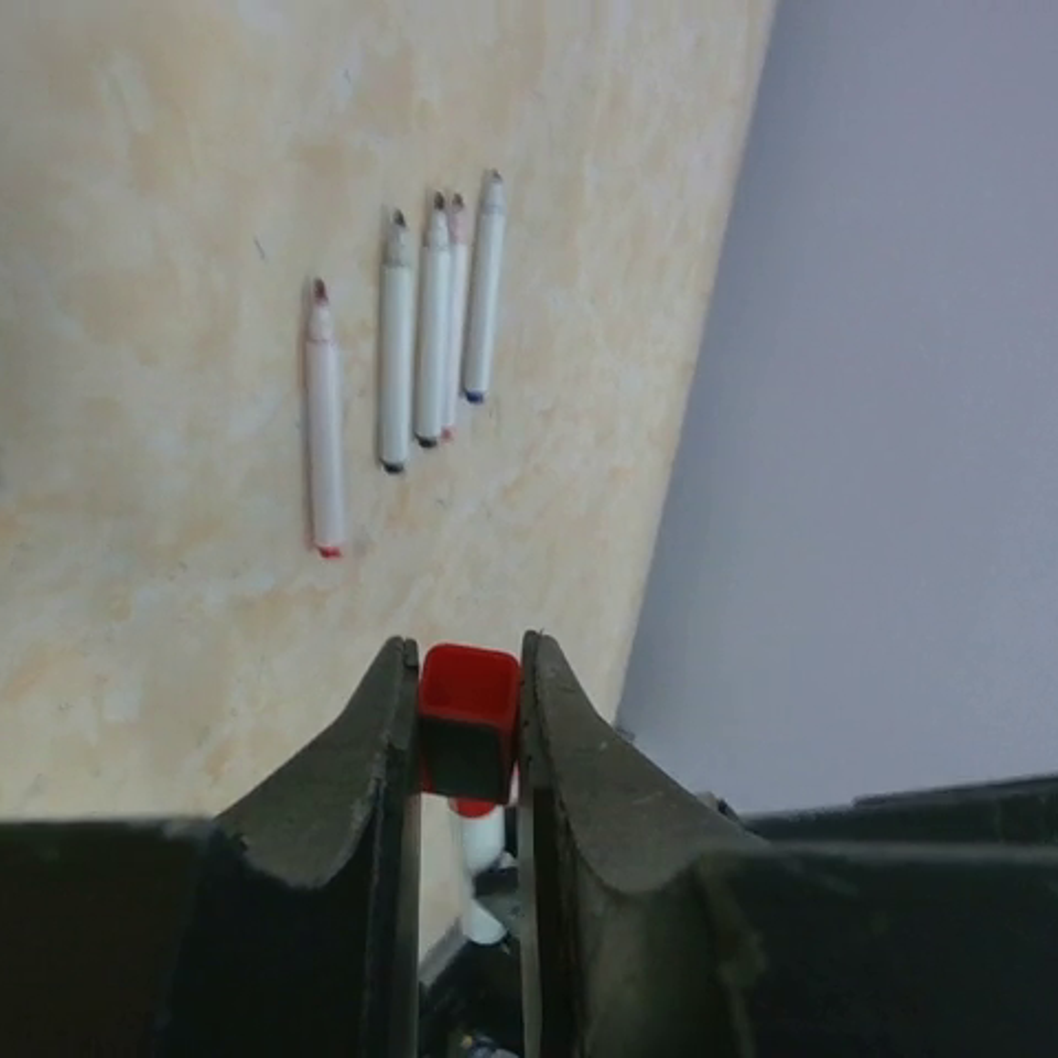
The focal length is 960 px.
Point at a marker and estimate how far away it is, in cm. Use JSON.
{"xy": [320, 336], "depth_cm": 27.1}
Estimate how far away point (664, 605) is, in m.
0.817
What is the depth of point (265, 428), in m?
0.266
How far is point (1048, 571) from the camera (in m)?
0.678
